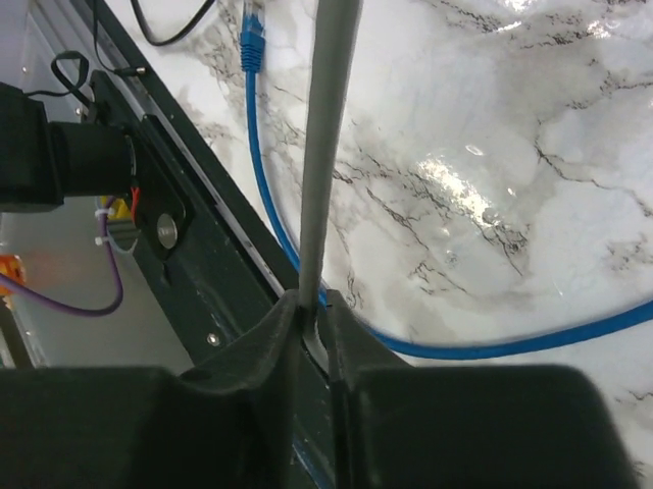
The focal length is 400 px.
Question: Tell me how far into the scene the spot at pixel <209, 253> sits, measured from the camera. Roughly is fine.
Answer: roughly 32 cm

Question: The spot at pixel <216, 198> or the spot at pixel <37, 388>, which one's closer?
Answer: the spot at pixel <37, 388>

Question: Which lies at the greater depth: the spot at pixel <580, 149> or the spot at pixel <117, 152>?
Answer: the spot at pixel <117, 152>

